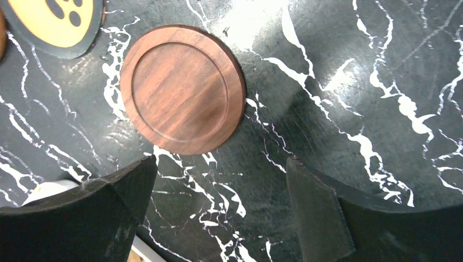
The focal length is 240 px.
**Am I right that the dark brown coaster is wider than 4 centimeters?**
yes

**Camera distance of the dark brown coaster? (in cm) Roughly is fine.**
Estimated at 16 centimeters.

